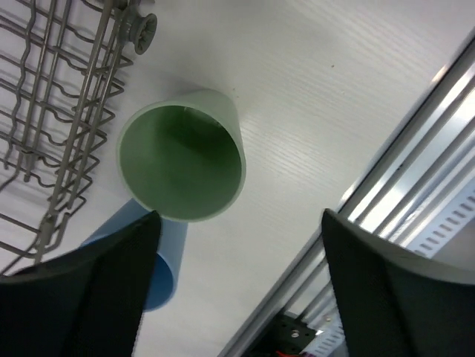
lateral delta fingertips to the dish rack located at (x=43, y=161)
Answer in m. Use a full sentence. The left/right displacement of the dish rack located at (x=43, y=161) relative to the tool tip is 0.222 m left.
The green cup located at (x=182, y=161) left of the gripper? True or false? True
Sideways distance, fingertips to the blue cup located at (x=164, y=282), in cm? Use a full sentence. Centering the tool tip on the blue cup located at (x=164, y=282) calls for a sideways translation of 7.1 cm left.
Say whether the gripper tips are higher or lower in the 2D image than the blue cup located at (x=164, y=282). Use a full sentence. In the 2D image, the gripper tips appear higher than the blue cup located at (x=164, y=282).
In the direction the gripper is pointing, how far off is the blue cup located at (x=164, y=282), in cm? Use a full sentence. Counting only the direction the gripper points, the blue cup located at (x=164, y=282) is ahead of the jaw tips by 1.9 cm.
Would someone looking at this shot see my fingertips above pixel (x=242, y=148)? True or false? False.
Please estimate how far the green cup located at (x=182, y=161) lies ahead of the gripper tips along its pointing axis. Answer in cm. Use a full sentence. The fingertips would draw even with the green cup located at (x=182, y=161) after a forward move of 10.1 cm.
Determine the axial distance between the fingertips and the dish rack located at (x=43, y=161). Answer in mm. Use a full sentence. To be level with the dish rack located at (x=43, y=161), the gripper must still advance 143 mm.
